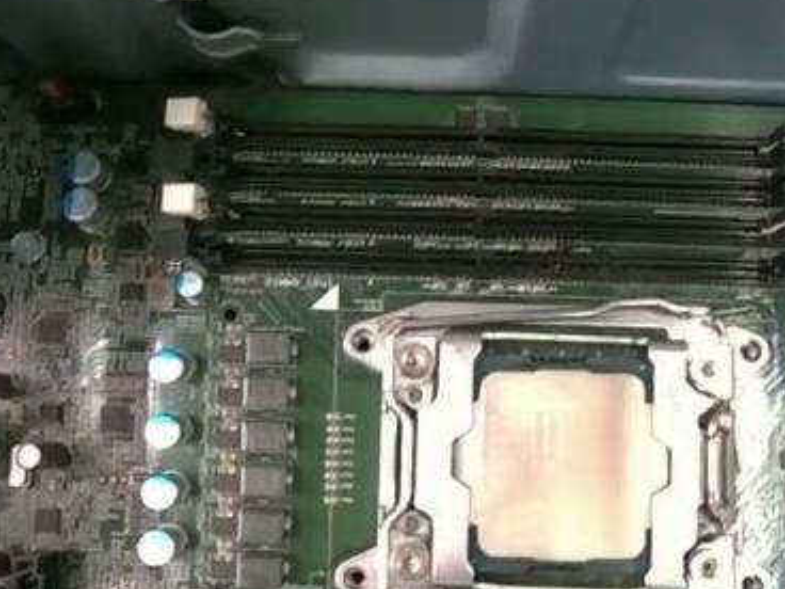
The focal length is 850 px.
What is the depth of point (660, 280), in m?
0.205
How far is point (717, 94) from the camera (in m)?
0.209
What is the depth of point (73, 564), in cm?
19.7
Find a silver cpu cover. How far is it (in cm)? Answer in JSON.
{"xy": [572, 455], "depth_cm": 19.4}
